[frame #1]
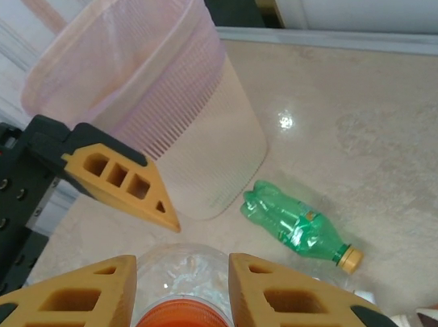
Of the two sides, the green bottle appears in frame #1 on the right.
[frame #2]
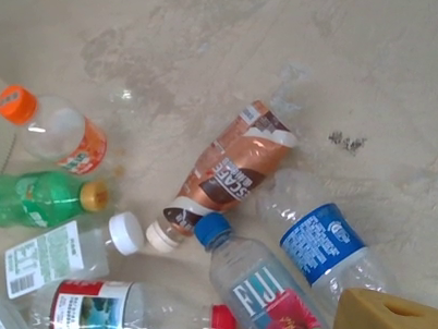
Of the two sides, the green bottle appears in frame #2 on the left.
